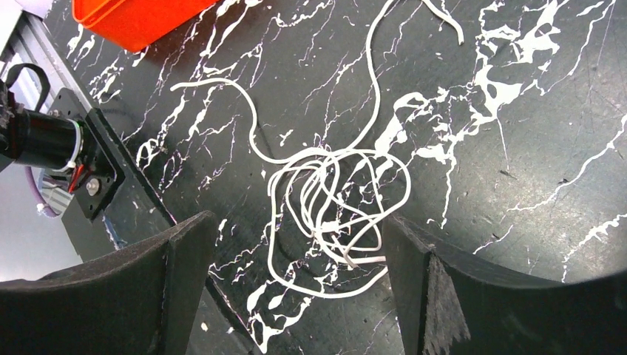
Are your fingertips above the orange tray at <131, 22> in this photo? no
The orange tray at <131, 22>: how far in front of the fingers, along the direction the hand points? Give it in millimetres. 255mm
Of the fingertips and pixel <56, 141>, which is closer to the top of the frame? pixel <56, 141>
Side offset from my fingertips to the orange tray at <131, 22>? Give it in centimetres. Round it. left: 18cm
